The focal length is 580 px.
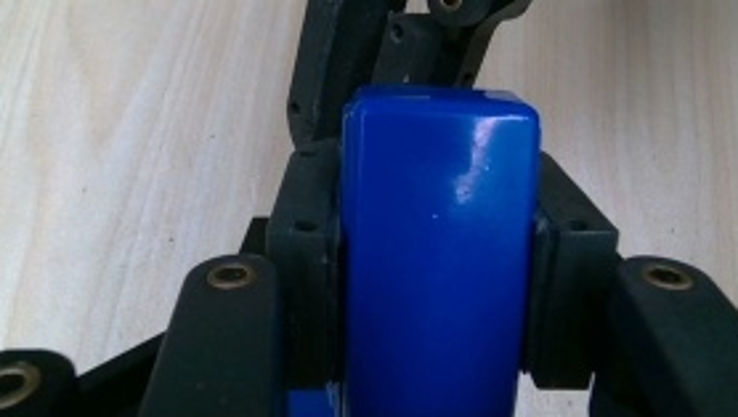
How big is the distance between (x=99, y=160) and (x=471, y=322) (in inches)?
5.73

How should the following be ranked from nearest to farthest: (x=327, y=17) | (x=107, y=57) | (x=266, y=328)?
(x=266, y=328) < (x=327, y=17) < (x=107, y=57)

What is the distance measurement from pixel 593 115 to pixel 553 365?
0.409 feet

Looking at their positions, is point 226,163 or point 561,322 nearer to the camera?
point 561,322

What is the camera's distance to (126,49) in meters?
0.19

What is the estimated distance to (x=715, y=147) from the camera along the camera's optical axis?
7.05 inches

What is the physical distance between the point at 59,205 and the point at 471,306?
0.480 feet

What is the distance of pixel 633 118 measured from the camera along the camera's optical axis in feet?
0.60

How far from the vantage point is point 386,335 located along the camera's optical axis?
7.4cm

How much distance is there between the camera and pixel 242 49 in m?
0.19

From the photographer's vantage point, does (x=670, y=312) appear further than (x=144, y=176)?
No

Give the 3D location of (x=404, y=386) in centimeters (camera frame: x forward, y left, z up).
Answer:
(7.6, -0.5, -2.3)

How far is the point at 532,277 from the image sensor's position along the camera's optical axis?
7.7cm

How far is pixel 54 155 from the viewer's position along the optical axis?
0.18 meters

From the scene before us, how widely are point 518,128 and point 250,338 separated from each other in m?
0.04

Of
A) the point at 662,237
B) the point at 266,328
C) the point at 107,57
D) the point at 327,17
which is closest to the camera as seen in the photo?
the point at 266,328

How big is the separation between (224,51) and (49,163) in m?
0.07

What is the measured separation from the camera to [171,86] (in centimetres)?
18.7

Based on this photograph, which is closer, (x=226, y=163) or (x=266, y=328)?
(x=266, y=328)

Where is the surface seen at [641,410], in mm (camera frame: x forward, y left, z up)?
(68, -32, -24)

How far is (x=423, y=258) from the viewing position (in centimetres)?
7.3

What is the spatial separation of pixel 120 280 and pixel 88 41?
86 mm

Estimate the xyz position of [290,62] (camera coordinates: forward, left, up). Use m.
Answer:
(0.190, 0.026, 0.048)
